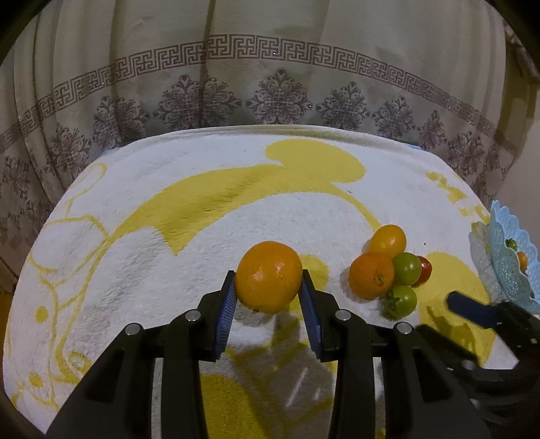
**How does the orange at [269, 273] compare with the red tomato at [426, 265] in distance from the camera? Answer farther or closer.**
Closer.

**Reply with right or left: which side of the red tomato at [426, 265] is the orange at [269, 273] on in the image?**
Left.

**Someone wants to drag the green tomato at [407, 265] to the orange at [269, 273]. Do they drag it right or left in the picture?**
Left.

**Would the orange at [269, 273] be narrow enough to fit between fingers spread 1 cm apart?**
No.

